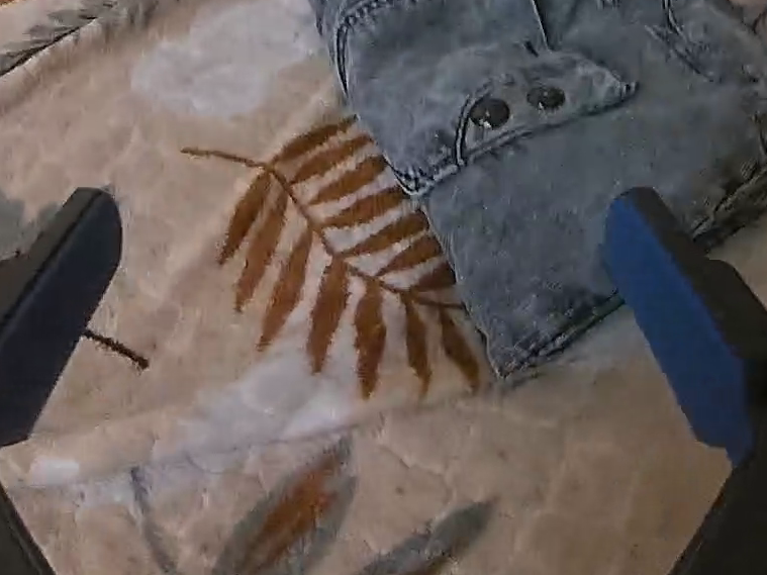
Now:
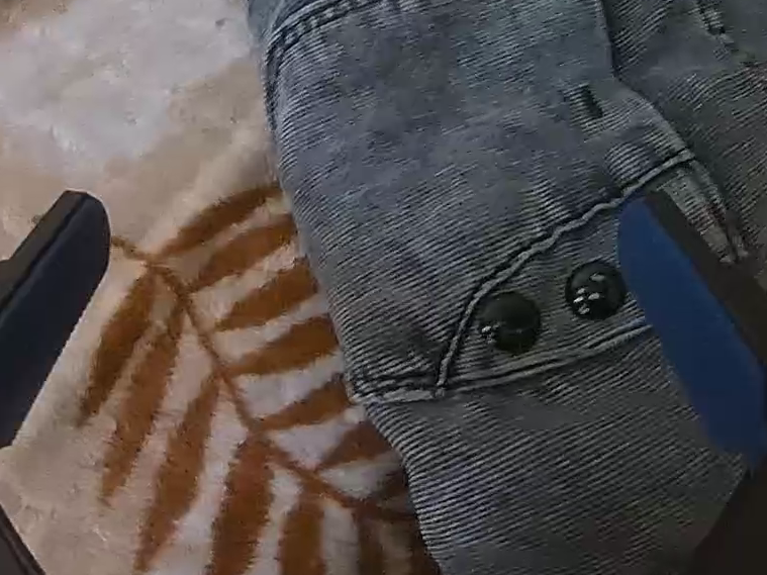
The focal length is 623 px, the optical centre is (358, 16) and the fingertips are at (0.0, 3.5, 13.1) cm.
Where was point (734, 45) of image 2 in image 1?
[624, 13]
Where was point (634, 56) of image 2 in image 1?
[557, 24]
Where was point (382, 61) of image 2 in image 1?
[407, 29]
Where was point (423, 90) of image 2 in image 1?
[431, 45]
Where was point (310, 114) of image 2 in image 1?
[368, 61]
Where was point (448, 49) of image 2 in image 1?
[445, 22]
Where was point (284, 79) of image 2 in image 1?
[350, 43]
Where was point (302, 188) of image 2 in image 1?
[365, 107]
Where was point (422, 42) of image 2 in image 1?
[430, 19]
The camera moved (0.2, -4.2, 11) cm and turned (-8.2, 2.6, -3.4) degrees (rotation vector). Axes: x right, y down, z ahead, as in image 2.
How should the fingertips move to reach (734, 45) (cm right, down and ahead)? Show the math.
Match in image 1: (624, 13)
Lens distortion: too large to triangulate
Depth ≈ 16.1 cm
Right of the camera ≈ 11.2 cm
Down from the camera ≈ 0.9 cm
From the fingertips = (right, down, depth) - fingertips = (11.2, 0.9, 16.1) - (0.0, 3.5, 13.1) = (11.2, -2.6, 3.0) cm
Would the fingertips close on that exact spot? no
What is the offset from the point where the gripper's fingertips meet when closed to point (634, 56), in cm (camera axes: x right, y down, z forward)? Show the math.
Match in image 1: (557, 24)
Lens distortion: large, but it has little effect on this depth
With the camera's turn undone = (557, 24) rotated by (8.2, -2.6, 3.4) degrees = (529, -54)
Disparity in y = -54 - 56 = -110 px
Pixels from centre = -54 - 16 = -70 px
Depth = (focal length * move down - pixels from centre * move ahead) / disparity = (623 * (-4.2) - (-70) * 11) / (-110) = (-2616.6 - (-770)) / (-110) = -1846.6 / (-110) = 16.8 cm
Right of the camera ≈ 8.0 cm
Down from the camera ≈ 1.1 cm
From the fingertips = (right, down, depth) - fingertips = (8.0, 1.1, 16.8) - (0.0, 3.5, 13.1) = (8.0, -2.4, 3.7) cm
Would the fingertips close on that exact spot? no
